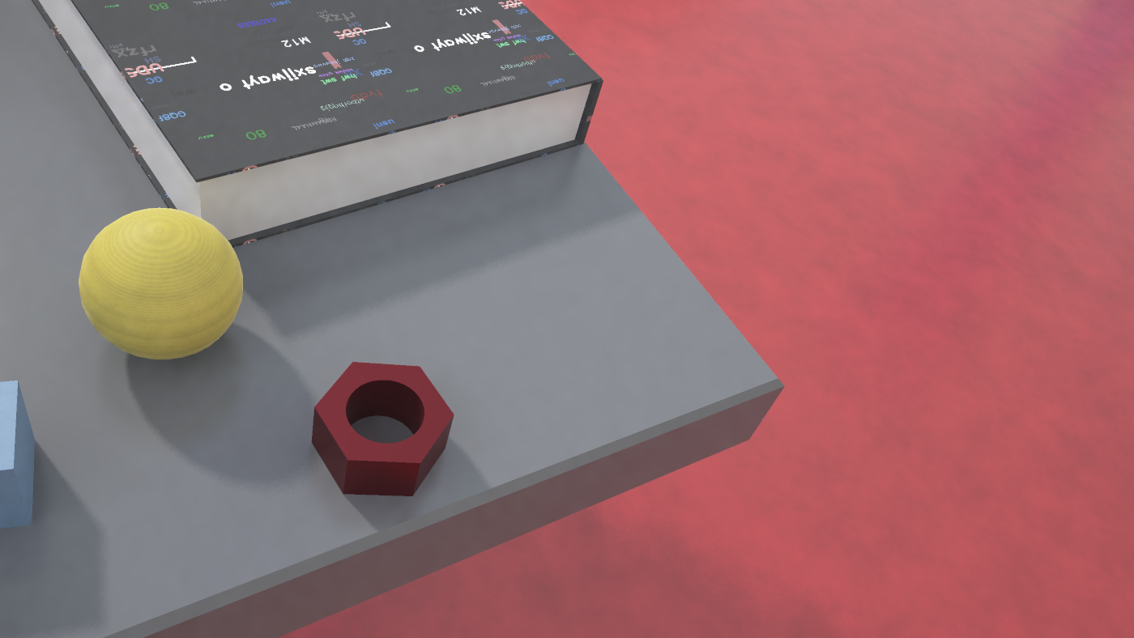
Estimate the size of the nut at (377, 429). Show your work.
True size ≈ 2.9 cm
Edges: (312, 425), (448, 434)
Apparent size = √((448 - 312)² + (434 - 425)²) = 136 px
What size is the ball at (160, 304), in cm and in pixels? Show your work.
True size ≈ 3.2 cm
Edges: (160, 208), (160, 359)
Apparent size = 359 - 208 = 151 px
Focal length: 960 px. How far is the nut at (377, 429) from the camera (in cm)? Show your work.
Distance = focal length · true size / apparent size = 960 · 2.9 / 136 = 20.5 cm
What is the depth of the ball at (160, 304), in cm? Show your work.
Distance = focal length · true size / apparent size = 960 · 3.2 / 151 = 20.3 cm
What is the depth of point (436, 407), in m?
0.209
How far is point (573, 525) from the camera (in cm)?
99.3
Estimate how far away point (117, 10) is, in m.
0.254
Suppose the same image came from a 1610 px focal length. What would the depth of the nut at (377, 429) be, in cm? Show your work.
Distance = focal length · true size / apparent size = 1610 · 2.9 / 136 = 34.3 cm
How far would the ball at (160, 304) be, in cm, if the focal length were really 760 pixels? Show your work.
Distance = focal length · true size / apparent size = 760 · 3.2 / 151 = 16.1 cm
